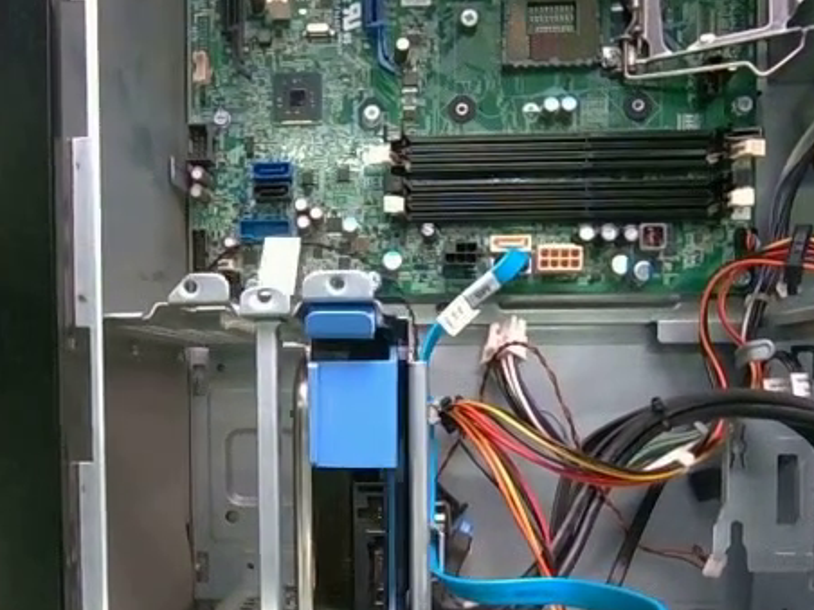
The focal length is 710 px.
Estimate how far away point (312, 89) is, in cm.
31.0
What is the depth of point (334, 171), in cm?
31.1
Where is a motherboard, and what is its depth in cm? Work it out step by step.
Position in the image: (413, 117)
Edges: (191, 132), (751, 132)
Apparent span = 751 - 191 = 560 px
True span ~ 23.4 cm
Distance from the camera = focal length * true span / apparent span = 710 * 23.4 / 560 = 29.7 cm
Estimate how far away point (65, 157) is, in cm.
16.4
